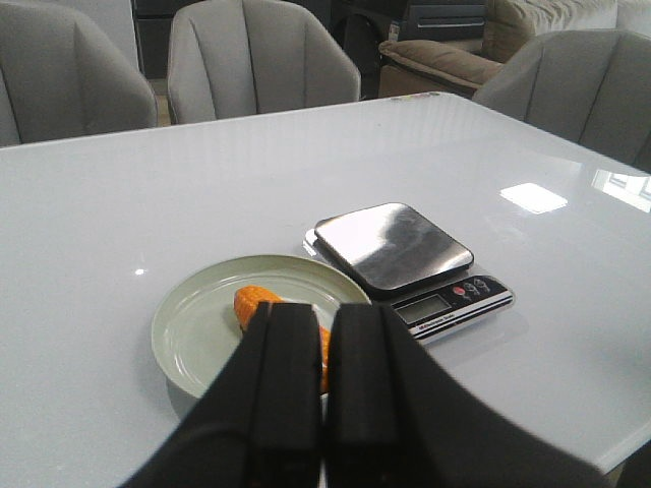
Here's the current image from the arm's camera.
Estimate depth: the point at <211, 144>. I'd say 85.1 cm.
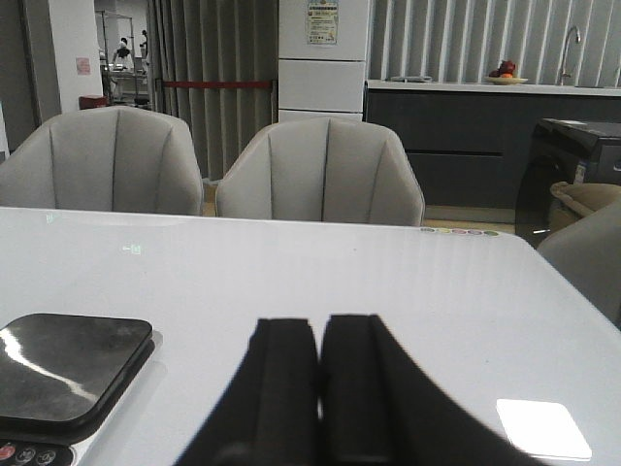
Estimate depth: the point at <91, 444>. I'd say 33.8 cm.
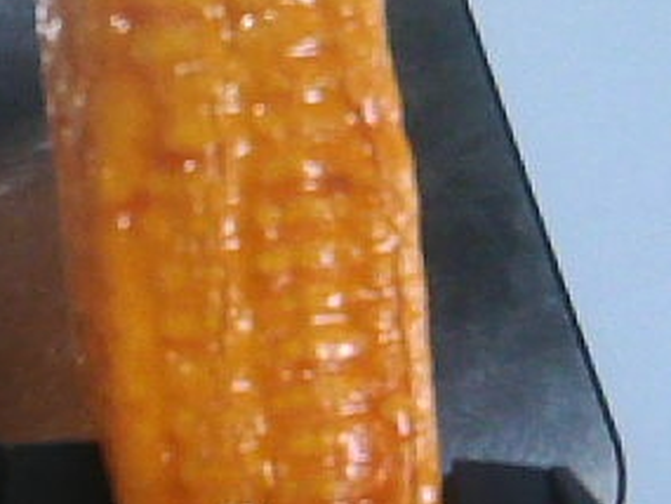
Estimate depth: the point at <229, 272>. I'd say 9.7 cm.
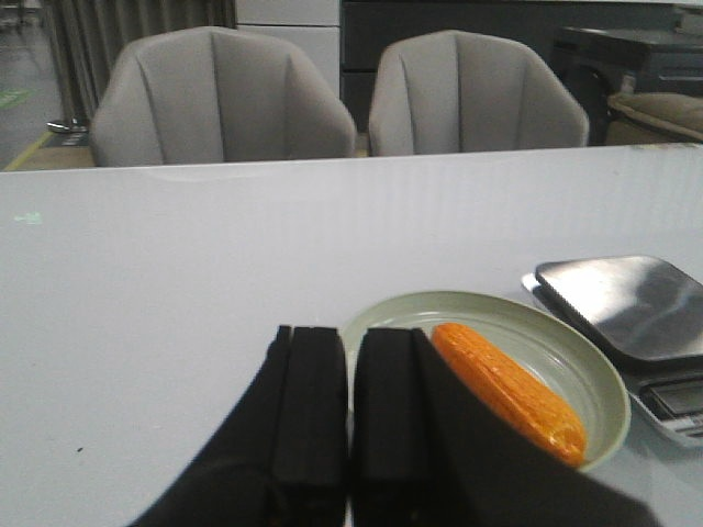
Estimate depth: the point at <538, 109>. I'd say 118.9 cm.
